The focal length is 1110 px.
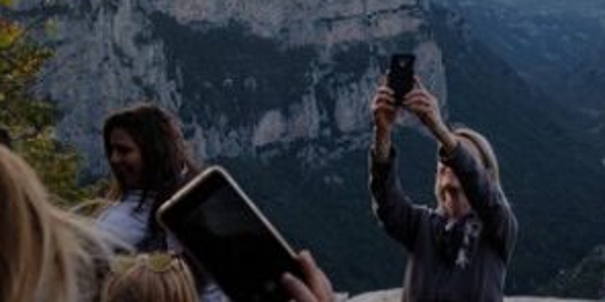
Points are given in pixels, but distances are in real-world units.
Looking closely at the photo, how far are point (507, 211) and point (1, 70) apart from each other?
6.00 meters

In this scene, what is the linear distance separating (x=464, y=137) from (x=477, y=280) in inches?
26.8

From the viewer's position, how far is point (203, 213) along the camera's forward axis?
2241 mm

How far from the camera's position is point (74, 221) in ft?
6.00

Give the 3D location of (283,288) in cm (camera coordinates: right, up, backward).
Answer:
(-4, -26, -213)

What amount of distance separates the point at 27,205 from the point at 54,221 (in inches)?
2.2

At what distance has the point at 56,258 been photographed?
1.66 m

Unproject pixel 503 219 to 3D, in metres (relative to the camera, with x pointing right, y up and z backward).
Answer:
(0.93, -0.32, -5.10)

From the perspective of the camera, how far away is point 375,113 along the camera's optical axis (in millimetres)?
5194

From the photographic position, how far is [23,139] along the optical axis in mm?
10280

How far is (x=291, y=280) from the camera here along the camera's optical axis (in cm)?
208

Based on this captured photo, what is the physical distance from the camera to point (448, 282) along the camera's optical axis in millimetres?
5172

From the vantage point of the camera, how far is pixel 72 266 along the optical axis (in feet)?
5.52

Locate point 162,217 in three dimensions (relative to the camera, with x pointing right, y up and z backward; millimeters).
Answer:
(-266, -127, -2185)

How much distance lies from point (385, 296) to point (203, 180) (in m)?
5.18

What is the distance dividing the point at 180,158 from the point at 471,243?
56.7 inches

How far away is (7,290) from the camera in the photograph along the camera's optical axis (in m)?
1.59

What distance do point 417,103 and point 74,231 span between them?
3.35m
